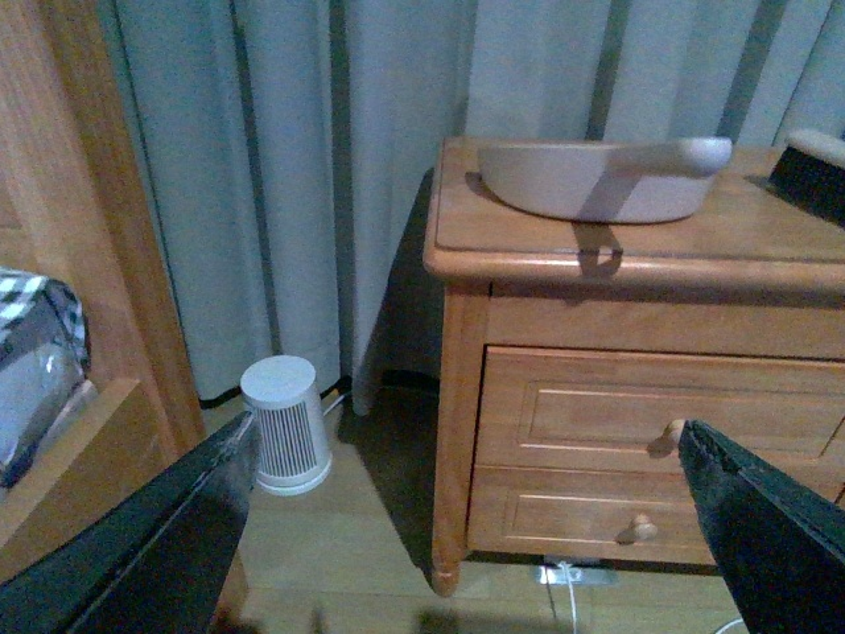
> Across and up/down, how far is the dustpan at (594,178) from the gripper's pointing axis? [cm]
13.3 centimetres right / 4.2 centimetres down
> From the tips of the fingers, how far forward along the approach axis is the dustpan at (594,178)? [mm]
~352 millimetres
